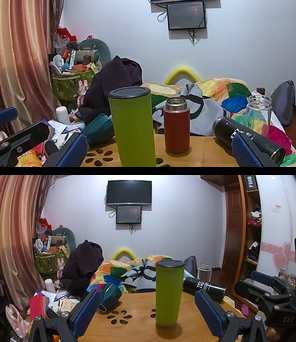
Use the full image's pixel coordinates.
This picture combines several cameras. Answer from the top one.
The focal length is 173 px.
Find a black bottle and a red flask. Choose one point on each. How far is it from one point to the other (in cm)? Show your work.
Black bottle: at (227, 130), depth ≈ 37.7 cm
Red flask: at (176, 126), depth ≈ 37.3 cm
Difference across the image ≈ 12.5 cm
Depth difference = 37.7 - 37.3 = 0.4 cm
Straight-line distance = √(difference across the image² + depth difference²) = √(12.5² + 0.4²) = 12.5 cm
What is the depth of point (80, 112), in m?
1.098
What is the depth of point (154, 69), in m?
2.016
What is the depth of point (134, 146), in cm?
25.2
